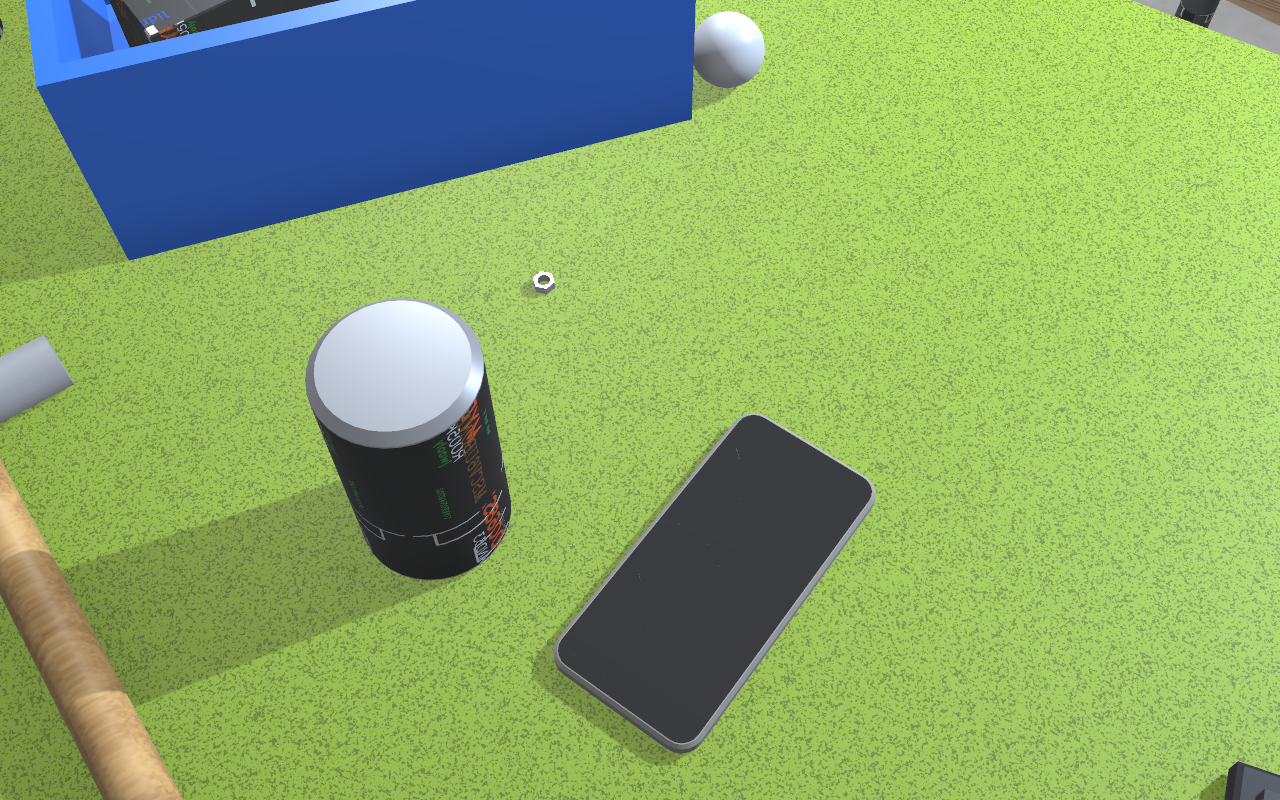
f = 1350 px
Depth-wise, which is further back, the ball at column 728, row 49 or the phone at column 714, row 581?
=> the ball
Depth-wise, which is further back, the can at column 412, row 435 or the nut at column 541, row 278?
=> the nut
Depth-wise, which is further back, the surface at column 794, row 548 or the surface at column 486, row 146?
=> the surface at column 486, row 146
